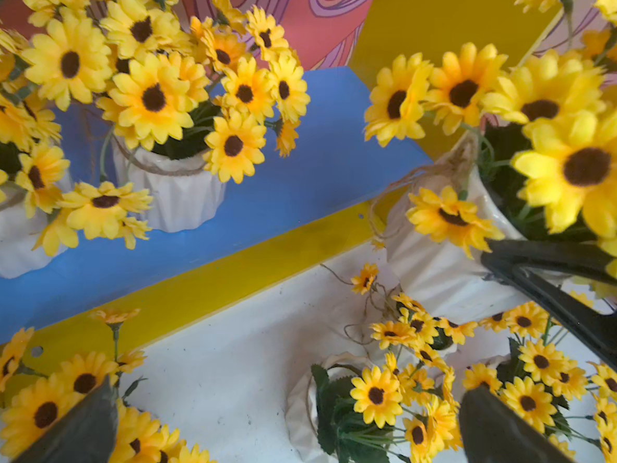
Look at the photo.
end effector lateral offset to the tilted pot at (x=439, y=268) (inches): 3 right
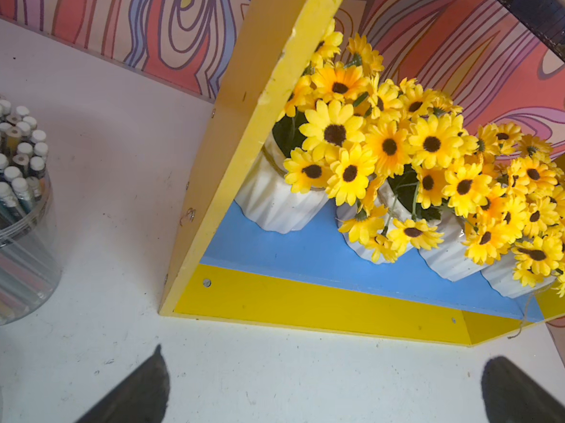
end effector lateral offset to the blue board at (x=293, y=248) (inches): 1 left
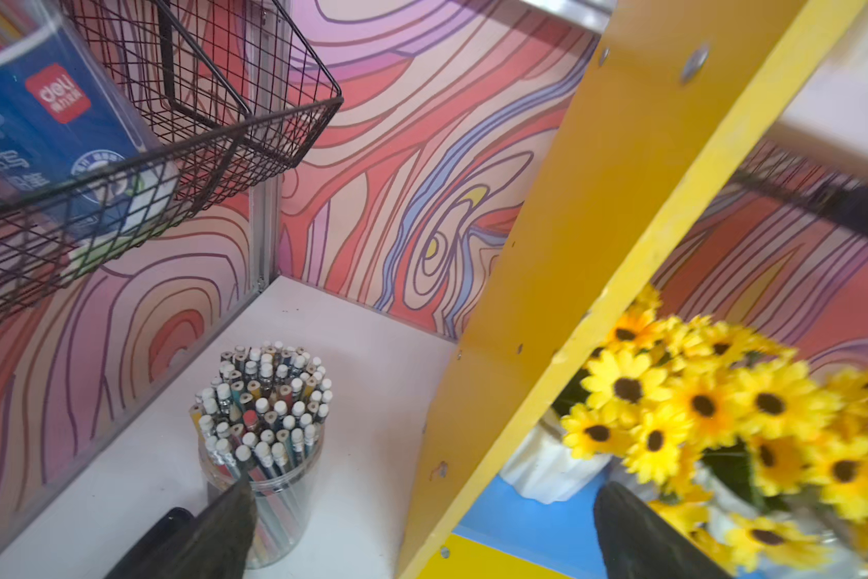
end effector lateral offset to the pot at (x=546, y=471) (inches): 4 right
